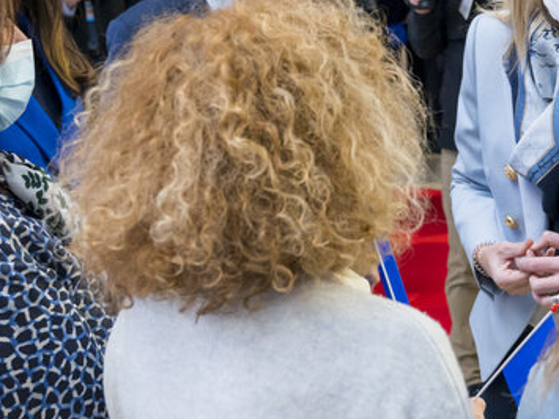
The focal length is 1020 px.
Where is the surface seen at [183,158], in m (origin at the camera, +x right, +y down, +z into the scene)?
(-0.09, -0.05, 1.00)

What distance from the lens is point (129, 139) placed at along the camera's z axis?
1.07 m

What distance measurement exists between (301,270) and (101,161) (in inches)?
9.7

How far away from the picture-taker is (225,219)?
1.00 m

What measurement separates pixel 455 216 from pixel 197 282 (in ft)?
3.56

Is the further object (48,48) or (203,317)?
(48,48)

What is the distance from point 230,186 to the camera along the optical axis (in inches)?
39.4

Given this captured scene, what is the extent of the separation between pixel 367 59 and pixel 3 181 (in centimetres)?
59

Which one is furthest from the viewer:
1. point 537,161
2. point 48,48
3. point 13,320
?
point 48,48

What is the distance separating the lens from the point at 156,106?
1.05 m

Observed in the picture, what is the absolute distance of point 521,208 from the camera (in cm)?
188

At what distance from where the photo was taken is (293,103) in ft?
3.33

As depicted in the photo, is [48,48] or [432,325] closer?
[432,325]

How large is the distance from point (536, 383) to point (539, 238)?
2.62 ft

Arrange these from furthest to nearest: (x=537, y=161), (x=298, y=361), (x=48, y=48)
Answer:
(x=48, y=48) > (x=537, y=161) > (x=298, y=361)

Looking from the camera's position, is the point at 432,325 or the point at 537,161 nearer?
the point at 432,325

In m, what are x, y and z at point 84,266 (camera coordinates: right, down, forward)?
(-0.23, 0.07, 1.25)

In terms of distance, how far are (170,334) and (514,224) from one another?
0.96m

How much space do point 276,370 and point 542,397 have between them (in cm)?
26

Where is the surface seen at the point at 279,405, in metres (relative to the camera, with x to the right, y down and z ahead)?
(0.00, 0.19, 1.01)

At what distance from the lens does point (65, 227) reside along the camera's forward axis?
1.52 meters

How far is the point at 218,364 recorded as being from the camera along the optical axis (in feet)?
3.44

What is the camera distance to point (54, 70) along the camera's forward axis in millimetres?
2172
